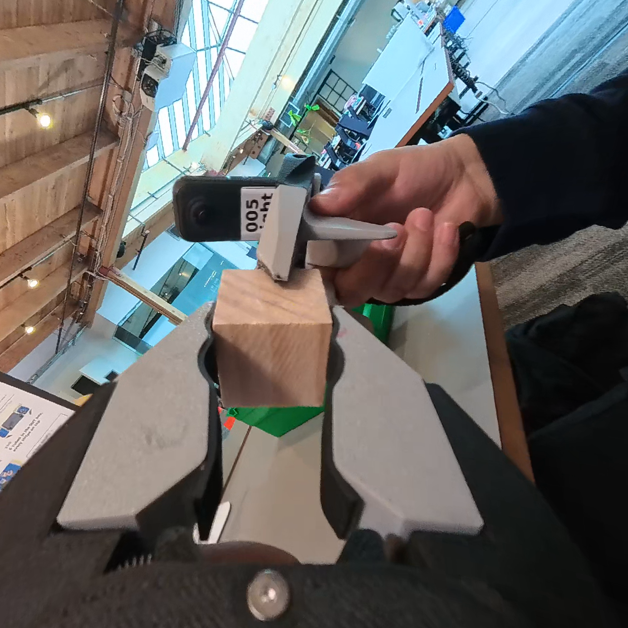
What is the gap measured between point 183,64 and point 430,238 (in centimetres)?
453.7

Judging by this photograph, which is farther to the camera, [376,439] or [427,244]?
[427,244]

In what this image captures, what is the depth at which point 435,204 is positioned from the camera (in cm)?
24.9

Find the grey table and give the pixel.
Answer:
(427, 376)

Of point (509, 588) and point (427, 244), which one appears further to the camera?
point (427, 244)

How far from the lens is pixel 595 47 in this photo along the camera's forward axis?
2534 millimetres

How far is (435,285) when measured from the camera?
0.232 m

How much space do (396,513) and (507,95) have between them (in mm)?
3984

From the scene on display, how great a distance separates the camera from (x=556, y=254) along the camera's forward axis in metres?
1.597

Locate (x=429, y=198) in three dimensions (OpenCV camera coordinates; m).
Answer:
(0.069, -0.070, 0.244)

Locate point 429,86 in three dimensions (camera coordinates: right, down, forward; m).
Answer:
(0.531, -1.075, 1.934)

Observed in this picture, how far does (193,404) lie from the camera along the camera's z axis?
8.2cm

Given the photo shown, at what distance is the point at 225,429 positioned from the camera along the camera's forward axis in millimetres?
1849

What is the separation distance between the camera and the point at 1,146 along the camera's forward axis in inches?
128.85

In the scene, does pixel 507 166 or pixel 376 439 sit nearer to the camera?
pixel 376 439

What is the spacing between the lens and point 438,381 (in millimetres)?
377

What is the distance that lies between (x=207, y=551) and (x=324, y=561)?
0.991 feet

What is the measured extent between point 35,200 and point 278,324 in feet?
17.995

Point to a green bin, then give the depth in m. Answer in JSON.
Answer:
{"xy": [276, 418], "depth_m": 0.582}
